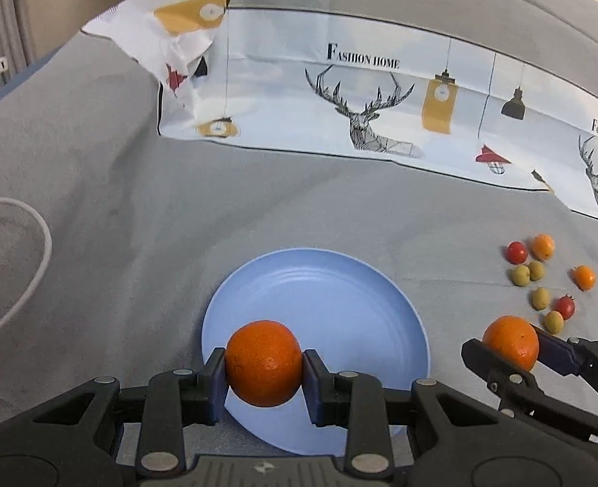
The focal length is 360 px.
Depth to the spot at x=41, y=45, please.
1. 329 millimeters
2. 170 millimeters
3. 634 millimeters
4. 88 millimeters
3. 634 millimeters
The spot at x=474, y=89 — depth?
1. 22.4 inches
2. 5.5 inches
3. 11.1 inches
1. 22.4 inches
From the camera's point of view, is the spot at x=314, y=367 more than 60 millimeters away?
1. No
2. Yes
2. Yes
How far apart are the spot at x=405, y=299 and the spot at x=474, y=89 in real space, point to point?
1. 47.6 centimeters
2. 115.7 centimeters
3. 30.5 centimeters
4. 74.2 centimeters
1. 47.6 centimeters
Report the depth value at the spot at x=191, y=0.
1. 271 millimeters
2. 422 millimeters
2. 422 millimeters
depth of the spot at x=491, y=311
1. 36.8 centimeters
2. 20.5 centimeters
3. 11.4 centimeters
1. 36.8 centimeters
